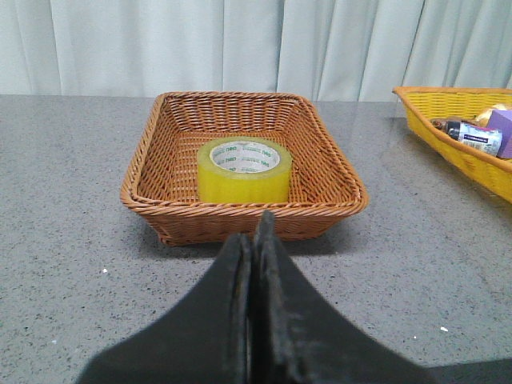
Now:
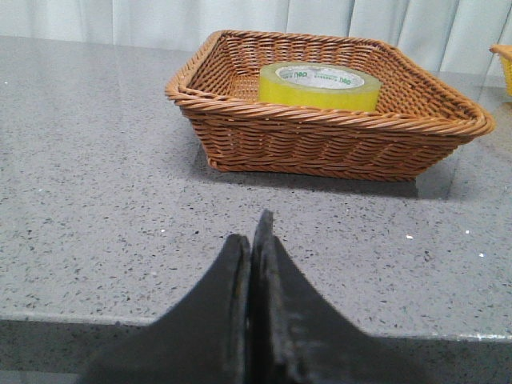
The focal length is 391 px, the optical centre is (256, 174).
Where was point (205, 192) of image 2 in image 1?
[158, 270]
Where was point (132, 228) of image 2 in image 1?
[104, 314]
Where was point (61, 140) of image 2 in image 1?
[33, 228]
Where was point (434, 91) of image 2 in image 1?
[333, 161]
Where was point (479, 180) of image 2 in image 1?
[369, 229]
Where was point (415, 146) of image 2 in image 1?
[312, 222]
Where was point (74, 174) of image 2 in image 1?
[51, 266]
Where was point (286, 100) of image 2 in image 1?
[218, 185]
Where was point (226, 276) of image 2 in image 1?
on the gripper
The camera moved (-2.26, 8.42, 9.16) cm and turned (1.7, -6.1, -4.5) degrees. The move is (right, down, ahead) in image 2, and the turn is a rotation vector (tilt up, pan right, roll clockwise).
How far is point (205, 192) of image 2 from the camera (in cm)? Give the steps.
In image 1: (158, 270)
Lens distortion: small
Without the rotation = (158, 270) rotated by (-1.7, 6.1, 4.5) degrees = (193, 274)
Parallax in y = 274 - 192 = 82 px
Pixels from centre = 274 - 174 = 100 px
Depth = (focal length × move down - pixels from centre × move ahead) / parallax = (391 × 8.42 - 100 × 9.16) / 82 = (3292.22 - 916) / 82 = 2376.22 / 82 = 29.0 cm
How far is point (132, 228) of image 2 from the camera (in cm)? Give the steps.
In image 1: (104, 314)
Lens distortion: small
Without the rotation = (104, 314) rotated by (-1.7, 6.1, 4.5) degrees = (138, 311)
Parallax in y = 311 - 228 = 83 px
Pixels from centre = 311 - 174 = 137 px
Depth = (focal length × move down - pixels from centre × move ahead) / parallax = (391 × 8.42 - 137 × 9.16) / 83 = (3292.22 - 1254.92) / 83 = 2037.3 / 83 = 24.5 cm
